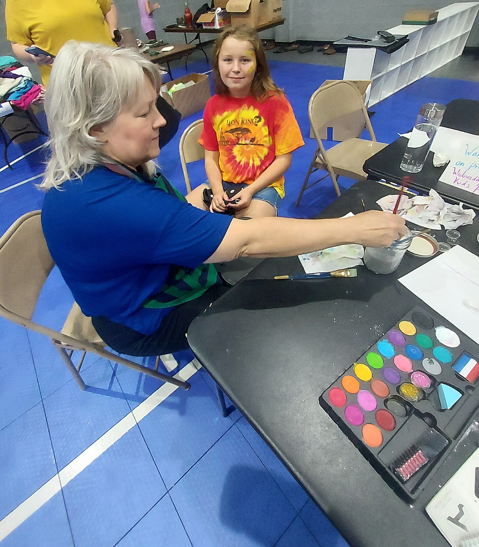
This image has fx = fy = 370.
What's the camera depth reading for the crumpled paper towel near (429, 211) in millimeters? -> 859 mm
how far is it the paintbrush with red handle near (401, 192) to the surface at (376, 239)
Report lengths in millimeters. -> 132 mm
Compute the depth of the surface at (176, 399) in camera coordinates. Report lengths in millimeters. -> 1164 mm
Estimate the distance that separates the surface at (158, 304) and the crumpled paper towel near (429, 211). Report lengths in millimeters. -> 672 mm
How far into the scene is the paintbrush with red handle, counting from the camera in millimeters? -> 751 mm
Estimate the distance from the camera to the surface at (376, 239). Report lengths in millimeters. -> 700 mm
